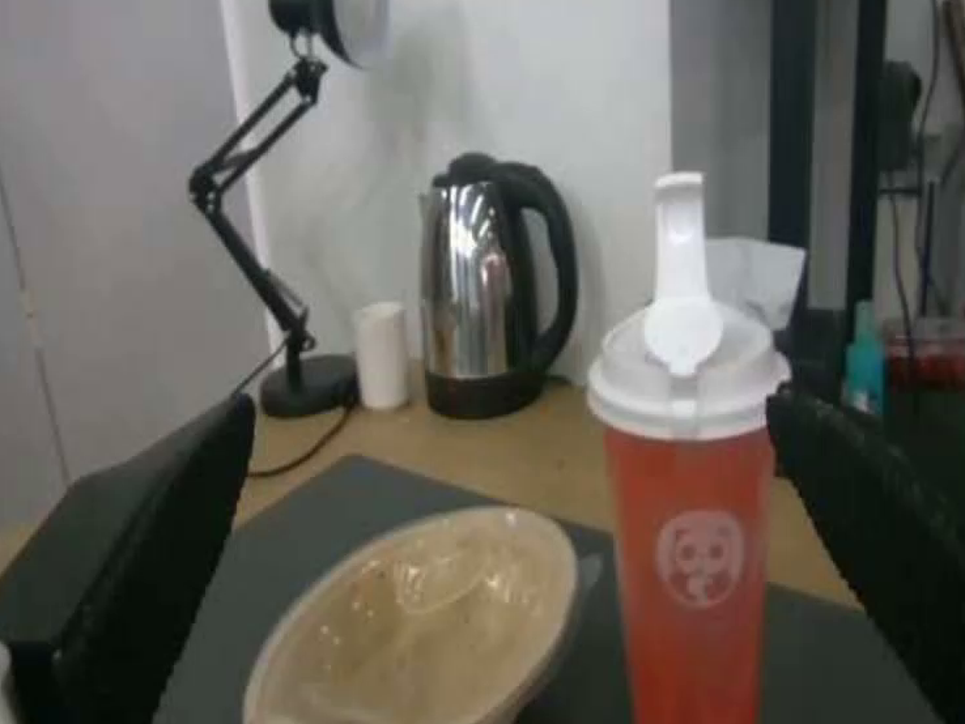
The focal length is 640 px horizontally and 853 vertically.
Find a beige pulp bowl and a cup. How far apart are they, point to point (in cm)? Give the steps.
Beige pulp bowl: pixel (392, 678), depth ≈ 39.7 cm
Cup: pixel (379, 323), depth ≈ 81.0 cm
Offset across the image ≈ 18.6 cm
Depth offset = 81.0 − 39.7 = 41.3 cm
Straight-line distance = √(offset across the image² + depth offset²) = √(18.6² + 41.3²) = 45.3 cm
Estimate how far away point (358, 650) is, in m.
0.39
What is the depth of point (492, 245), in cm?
74.9
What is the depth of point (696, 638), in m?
0.28
